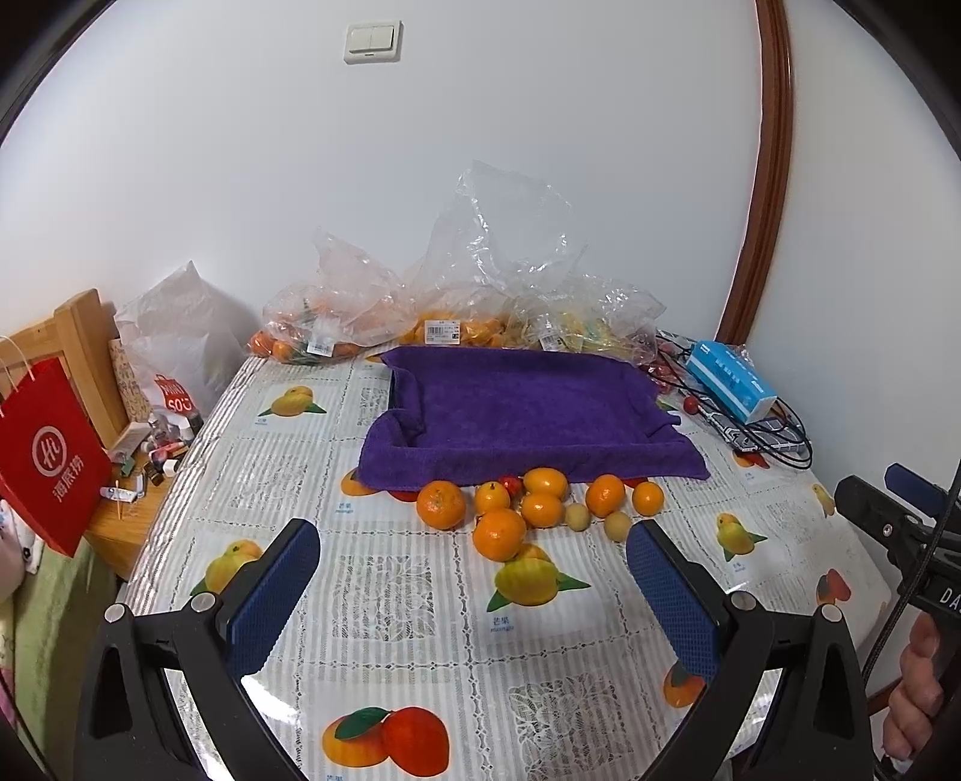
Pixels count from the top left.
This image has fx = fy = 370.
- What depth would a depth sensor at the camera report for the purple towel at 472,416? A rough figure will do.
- ~44 centimetres
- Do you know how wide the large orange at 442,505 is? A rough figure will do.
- ~4 centimetres
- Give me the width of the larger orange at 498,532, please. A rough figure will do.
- ~4 centimetres
